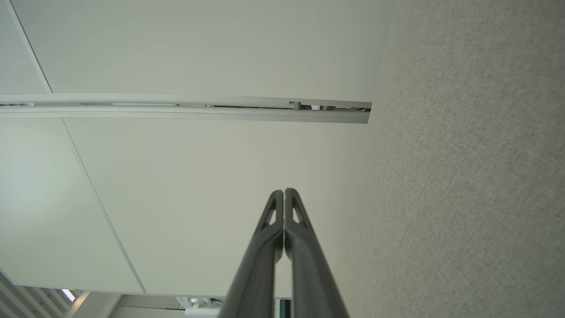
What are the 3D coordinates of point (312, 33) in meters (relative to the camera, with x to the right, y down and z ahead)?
(0.080, -0.382, 0.580)

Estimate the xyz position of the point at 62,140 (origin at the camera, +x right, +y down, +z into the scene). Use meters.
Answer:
(-0.720, -0.115, 0.686)

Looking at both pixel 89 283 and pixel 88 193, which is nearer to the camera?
pixel 88 193

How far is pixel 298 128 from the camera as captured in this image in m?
0.699

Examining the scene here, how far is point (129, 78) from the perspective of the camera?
623 mm

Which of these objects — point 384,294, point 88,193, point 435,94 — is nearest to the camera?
point 435,94

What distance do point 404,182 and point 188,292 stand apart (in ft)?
3.802

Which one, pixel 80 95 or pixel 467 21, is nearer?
pixel 467 21

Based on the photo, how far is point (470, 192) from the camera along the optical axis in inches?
6.26

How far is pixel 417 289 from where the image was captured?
210mm

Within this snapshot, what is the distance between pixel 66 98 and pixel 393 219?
91.3cm

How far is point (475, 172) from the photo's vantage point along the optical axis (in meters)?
0.157

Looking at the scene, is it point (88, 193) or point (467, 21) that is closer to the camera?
point (467, 21)

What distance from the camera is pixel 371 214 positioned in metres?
0.336

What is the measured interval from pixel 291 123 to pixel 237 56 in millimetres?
246

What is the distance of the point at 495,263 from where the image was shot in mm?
136

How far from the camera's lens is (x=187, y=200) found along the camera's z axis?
2.680 ft

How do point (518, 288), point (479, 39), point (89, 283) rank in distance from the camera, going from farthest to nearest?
point (89, 283) → point (479, 39) → point (518, 288)

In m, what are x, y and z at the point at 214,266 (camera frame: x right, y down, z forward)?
(-0.307, 0.411, 0.981)

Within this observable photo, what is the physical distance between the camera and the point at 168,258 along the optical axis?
95.2cm

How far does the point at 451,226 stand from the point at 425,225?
3.2cm

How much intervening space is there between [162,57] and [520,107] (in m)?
0.734

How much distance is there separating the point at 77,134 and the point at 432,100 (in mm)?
942
